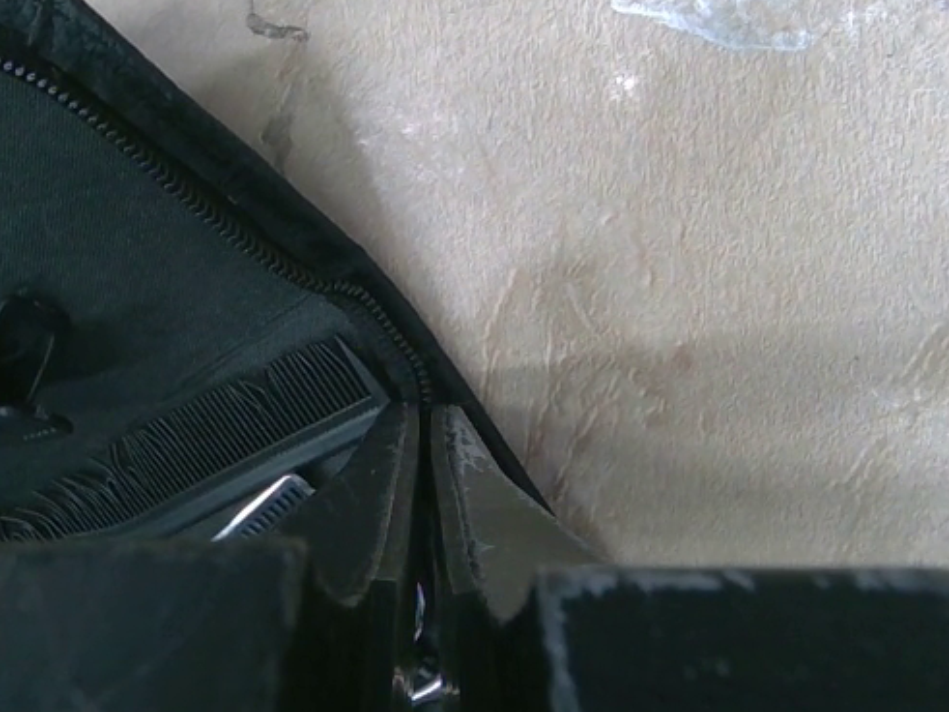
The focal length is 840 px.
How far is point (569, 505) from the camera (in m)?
0.155
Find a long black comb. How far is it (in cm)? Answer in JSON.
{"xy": [261, 426], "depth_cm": 15.9}
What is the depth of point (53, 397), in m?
0.164
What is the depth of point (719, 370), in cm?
14.2
